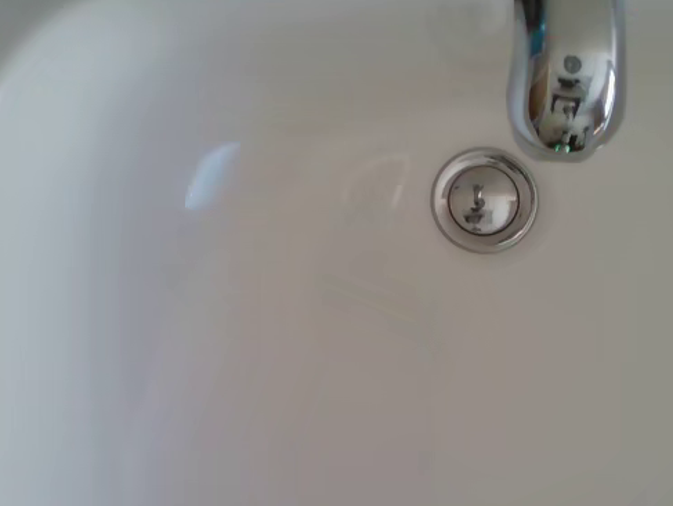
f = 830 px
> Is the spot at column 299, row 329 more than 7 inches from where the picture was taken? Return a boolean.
True
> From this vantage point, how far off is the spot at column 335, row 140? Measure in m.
0.416
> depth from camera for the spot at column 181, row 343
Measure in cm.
40.5
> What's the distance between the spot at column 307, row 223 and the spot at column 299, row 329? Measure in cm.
5.3
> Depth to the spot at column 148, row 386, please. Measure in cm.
40.2
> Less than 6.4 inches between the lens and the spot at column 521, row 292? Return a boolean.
False
